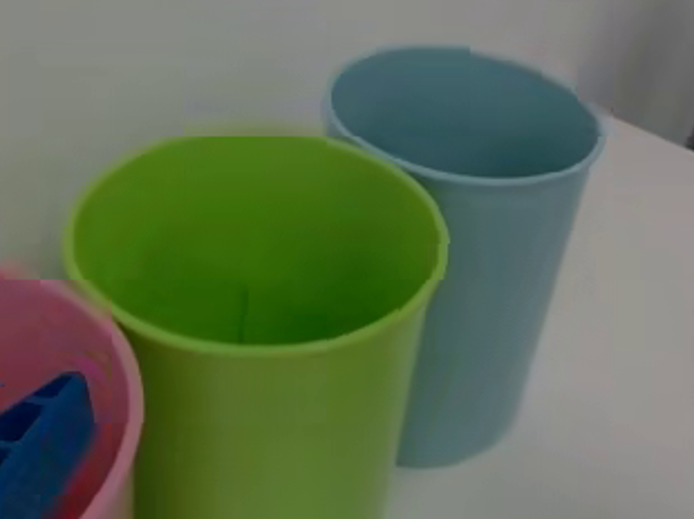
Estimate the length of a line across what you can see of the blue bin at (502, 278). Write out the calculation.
Physical size ≈ 22.9 cm
Edges: (446, 48), (521, 391)
Size in the image = sqrt((521 - 446)^2 + (391 - 48)^2) = 351 px
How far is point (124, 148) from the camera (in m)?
0.537
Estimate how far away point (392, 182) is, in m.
0.433
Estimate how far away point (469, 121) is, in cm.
59.3
